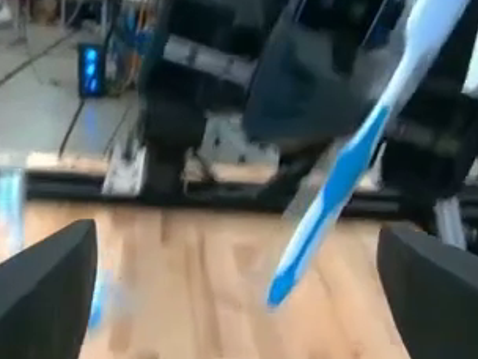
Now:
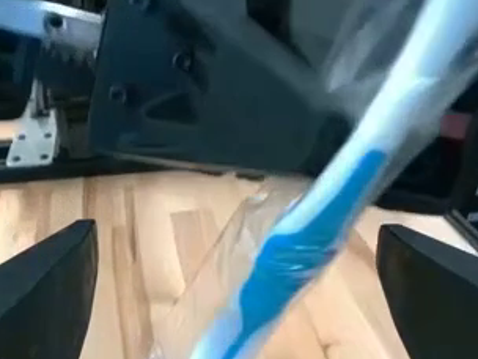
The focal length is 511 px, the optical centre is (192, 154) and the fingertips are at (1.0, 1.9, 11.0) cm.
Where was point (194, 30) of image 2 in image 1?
[304, 74]
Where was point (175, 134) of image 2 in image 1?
[292, 123]
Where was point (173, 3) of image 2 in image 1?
[294, 60]
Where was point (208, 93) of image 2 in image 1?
[310, 103]
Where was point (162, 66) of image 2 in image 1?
[287, 91]
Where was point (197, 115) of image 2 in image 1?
[304, 113]
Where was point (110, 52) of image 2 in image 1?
[259, 82]
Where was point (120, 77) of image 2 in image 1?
[264, 95]
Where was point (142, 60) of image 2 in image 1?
[276, 87]
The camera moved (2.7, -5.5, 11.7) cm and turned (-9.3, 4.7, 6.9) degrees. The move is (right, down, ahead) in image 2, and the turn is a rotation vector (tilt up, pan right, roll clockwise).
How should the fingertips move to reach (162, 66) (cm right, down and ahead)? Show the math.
In image 1: (287, 91)
Lens distortion: small
Corrected for the turn = (287, 91) rotated by (9.3, -4.7, -6.9) degrees = (233, -3)
Parallax in x = 233 - 162 = 71 px
Pixels from centre = 233 - 192 = 41 px
Depth = (focal length * move right - pixels from centre * move ahead) / parallax = (511 * 2.7 - 41 * 11.7) / 71 = (1379.7 - 479.7) / 71 = 900 / 71 = 12.7 cm
Right of the camera = (x - centre x) * depth / focal length = (162 - 192) * 12.7 / 511 = -0.7 cm
Down from the camera = (y - centre y) * depth / focal length = (66 - 154) * 12.7 / 511 = -2.2 cm
Offset = (right, down, depth) - fingertips = (-0.7, -2.2, 12.7) - (1.0, 1.9, 11.0) = (-1.7, -4.1, 1.7) cm
Between the fingers? no
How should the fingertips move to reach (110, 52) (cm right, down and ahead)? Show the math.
In image 1: (259, 82)
Lens distortion: small
Corrected for the turn = (259, 82) rotated by (9.3, -4.7, -6.9) degrees = (204, -10)
Parallax in x = 204 - 110 = 94 px
Pixels from centre = 204 - 192 = 12 px
Depth = (focal length * move right - pixels from centre * move ahead) / parallax = (511 * 2.7 - 12 * 11.7) / 94 = (1379.7 - 140.4) / 94 = 1239.3 / 94 = 13.2 cm
Right of the camera = (x - centre x) * depth / focal length = (110 - 192) * 13.2 / 511 = -2.1 cm
Down from the camera = (y - centre y) * depth / focal length = (52 - 154) * 13.2 / 511 = -2.6 cm
Offset = (right, down, depth) - fingertips = (-2.1, -2.6, 13.2) - (1.0, 1.9, 11.0) = (-3.1, -4.5, 2.2) cm
Between the fingers? no
